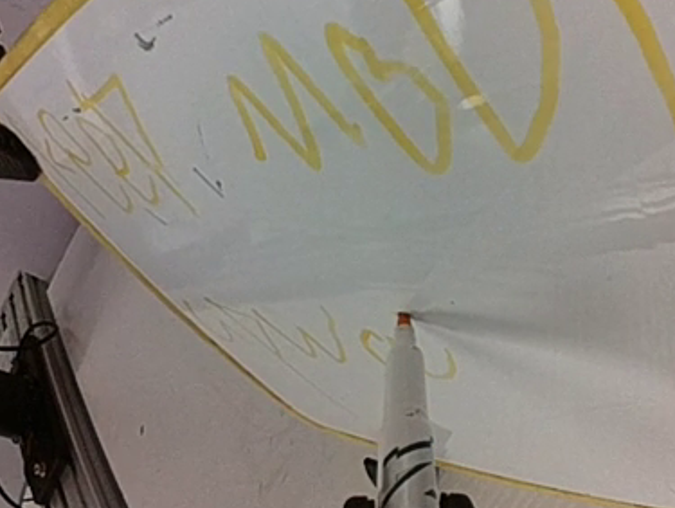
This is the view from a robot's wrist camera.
Q: Which one's further back, the point at [537, 337] or the point at [314, 426]?
A: the point at [314, 426]
Q: Depth to the point at [558, 496], please. Give it in cm.
A: 21.8 cm
Q: Find the distance between the point at [306, 323] and the camera. Give it in cm.
A: 18.7 cm
Q: Depth reading at the point at [297, 51]? Give it in cm.
A: 9.4 cm
